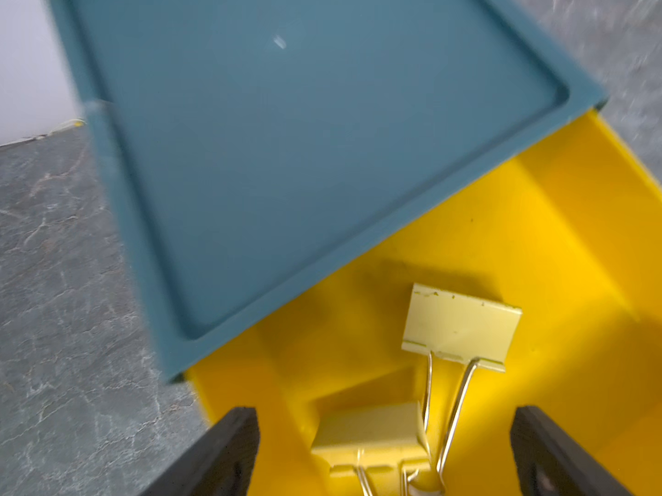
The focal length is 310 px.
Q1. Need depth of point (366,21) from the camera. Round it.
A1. 14 centimetres.

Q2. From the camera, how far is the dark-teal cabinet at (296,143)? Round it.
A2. 13 centimetres.

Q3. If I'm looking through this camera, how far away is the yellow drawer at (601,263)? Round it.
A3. 14 centimetres.

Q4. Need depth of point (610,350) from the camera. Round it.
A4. 14 centimetres.

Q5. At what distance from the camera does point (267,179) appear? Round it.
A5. 13 centimetres.

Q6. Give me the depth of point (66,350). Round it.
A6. 41 centimetres.

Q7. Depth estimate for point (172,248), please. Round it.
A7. 13 centimetres.

